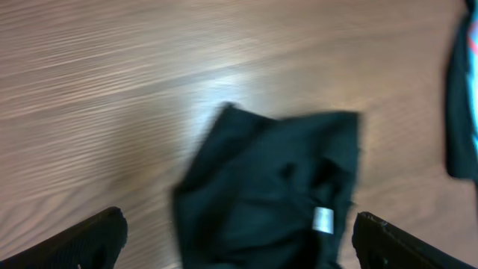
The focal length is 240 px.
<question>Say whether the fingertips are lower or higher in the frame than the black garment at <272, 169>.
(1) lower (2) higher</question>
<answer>1</answer>
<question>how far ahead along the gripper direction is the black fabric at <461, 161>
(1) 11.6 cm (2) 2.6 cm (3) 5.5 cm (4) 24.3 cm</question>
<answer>4</answer>
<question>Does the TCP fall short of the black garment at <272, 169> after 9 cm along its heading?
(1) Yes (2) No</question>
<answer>1</answer>
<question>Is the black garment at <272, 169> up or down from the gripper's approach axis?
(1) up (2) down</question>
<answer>2</answer>
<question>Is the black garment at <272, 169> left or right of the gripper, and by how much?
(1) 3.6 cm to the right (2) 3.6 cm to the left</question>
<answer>1</answer>
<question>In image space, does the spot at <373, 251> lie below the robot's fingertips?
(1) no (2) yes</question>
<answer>2</answer>
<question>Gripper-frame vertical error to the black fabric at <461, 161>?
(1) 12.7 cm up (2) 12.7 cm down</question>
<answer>2</answer>
